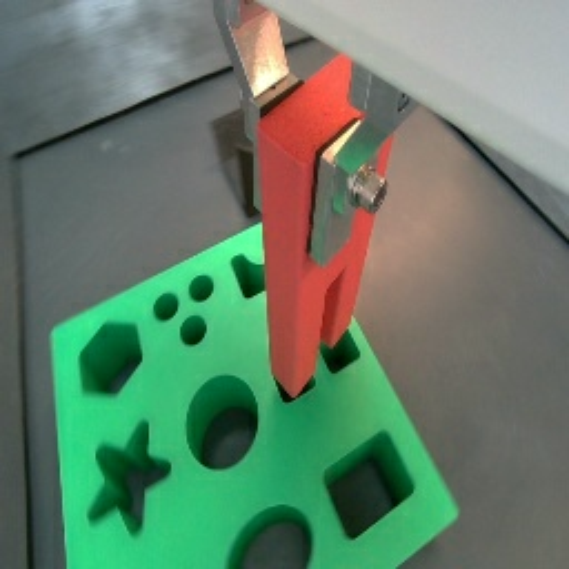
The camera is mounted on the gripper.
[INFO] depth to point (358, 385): 25.5 cm.
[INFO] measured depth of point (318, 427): 24.2 cm.
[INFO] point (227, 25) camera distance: 10.8 cm.
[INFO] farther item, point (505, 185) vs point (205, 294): Point (505, 185).
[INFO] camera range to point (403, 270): 35.9 cm.
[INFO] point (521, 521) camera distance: 25.5 cm.
